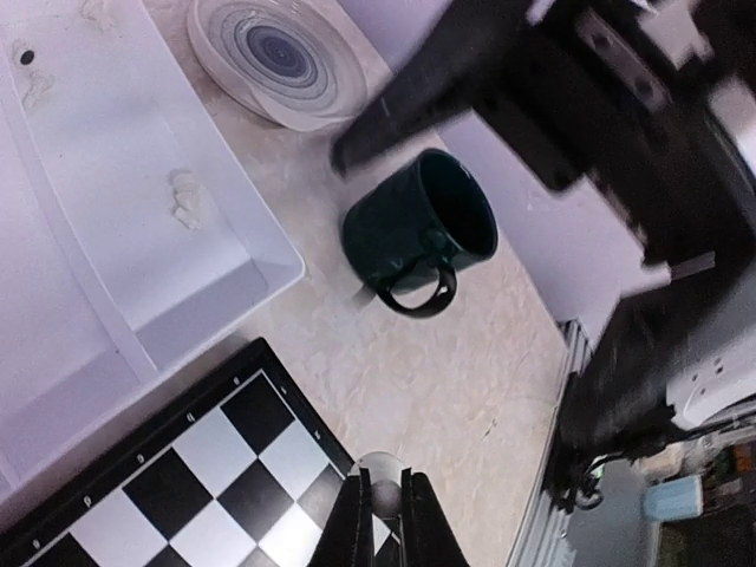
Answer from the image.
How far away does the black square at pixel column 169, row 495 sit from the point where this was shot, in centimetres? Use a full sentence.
Measured from the camera, the black square at pixel column 169, row 495 is 15.2 cm away.
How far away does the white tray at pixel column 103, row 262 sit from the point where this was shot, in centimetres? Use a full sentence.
Measured from the camera, the white tray at pixel column 103, row 262 is 18.0 cm away.
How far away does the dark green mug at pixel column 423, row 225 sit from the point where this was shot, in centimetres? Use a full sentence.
Measured from the camera, the dark green mug at pixel column 423, row 225 is 26.0 cm away.
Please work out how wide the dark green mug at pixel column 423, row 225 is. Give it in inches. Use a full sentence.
The dark green mug at pixel column 423, row 225 is approximately 3.2 in in width.
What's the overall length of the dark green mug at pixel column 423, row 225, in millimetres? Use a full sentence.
The true length of the dark green mug at pixel column 423, row 225, not its pixel size, is 116 mm.
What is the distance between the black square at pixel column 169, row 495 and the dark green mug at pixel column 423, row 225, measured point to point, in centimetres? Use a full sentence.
From the black square at pixel column 169, row 495 to the dark green mug at pixel column 423, row 225 it is 20.8 cm.
